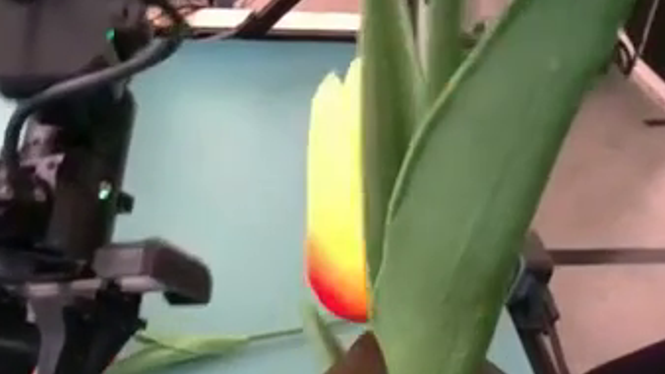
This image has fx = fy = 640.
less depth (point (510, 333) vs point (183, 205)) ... point (510, 333)
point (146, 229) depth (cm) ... 55.9
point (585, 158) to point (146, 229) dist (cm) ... 211.0
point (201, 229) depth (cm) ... 56.4
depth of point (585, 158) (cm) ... 235.4
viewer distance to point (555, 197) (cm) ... 213.1
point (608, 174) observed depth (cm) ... 227.5
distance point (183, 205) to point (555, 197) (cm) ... 178.0
